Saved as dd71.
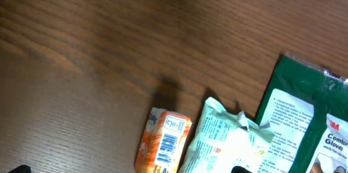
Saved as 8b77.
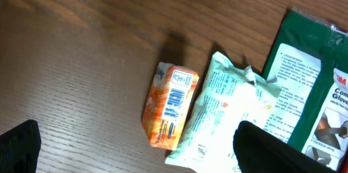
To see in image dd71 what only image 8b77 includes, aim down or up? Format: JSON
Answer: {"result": "down"}
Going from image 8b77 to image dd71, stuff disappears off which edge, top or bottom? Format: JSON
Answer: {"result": "bottom"}
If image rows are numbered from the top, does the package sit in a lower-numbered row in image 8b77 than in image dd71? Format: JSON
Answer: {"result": "yes"}
